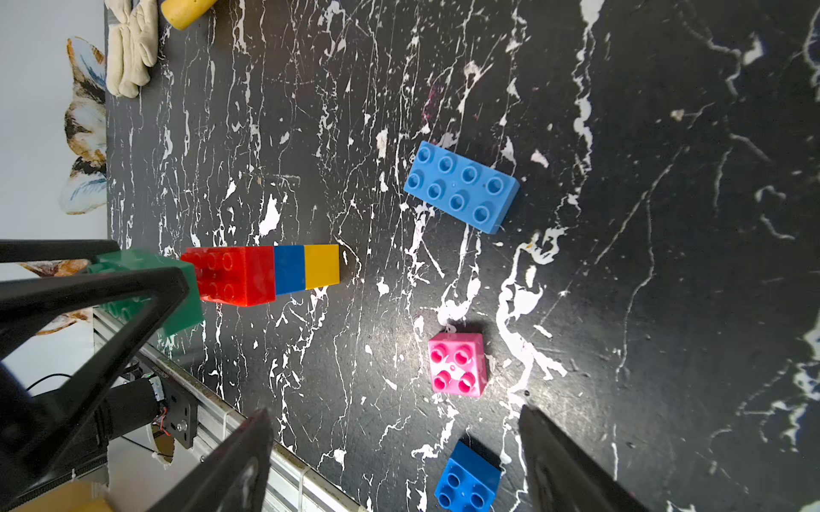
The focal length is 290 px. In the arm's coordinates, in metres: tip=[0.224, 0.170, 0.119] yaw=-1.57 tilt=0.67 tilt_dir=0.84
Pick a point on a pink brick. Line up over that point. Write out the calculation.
Pink brick: pixel (454, 350)
Spot straight below the gripper: (476, 343)
Error right in the picture ≈ -0.013 m
Error up in the picture ≈ -0.005 m
Picture right, in the arm's axes = (cos(yaw), sin(yaw)) = (cos(-1.57), sin(-1.57)) = (0.001, -1.000)
Picture up, in the arm's axes = (-sin(yaw), cos(yaw)) = (1.000, 0.001)
Move = error right · picture right + error up · picture up = -0.013 · (0.001, -1.000) + (-0.005) · (1.000, 0.001) = (-0.005, 0.013) m
New position = tip + move = (0.224, 0.170) + (-0.005, 0.013) = (0.219, 0.183) m
Distance to move = √((-0.005)² + 0.013²) = 0.014 m
Lined up to begin with (within 0.02 m)? 0.014 < 0.02, so yes
